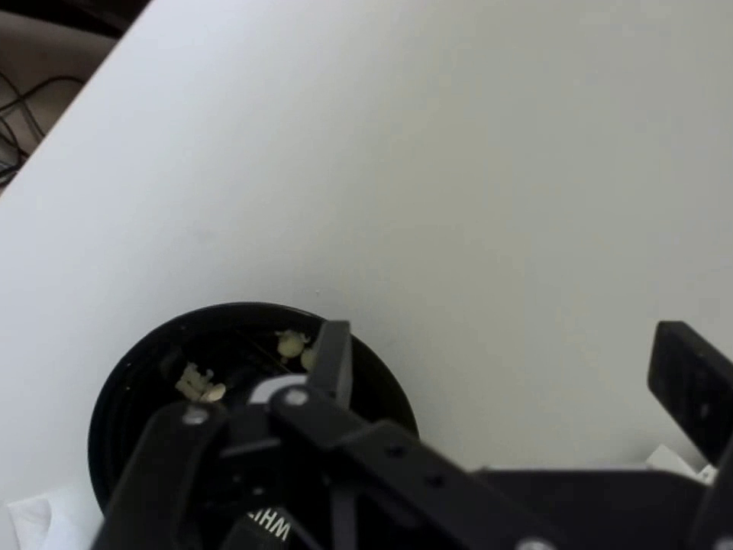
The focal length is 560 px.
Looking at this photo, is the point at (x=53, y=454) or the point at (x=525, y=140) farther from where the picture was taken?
The point at (x=53, y=454).

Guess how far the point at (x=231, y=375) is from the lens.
13.0 inches.

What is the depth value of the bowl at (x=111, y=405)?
12.3 inches.

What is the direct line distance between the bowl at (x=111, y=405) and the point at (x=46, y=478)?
4.5 inches.

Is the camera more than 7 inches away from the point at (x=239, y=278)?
Yes.

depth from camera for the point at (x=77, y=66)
39.2 inches.

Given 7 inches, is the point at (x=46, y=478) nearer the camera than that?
No.

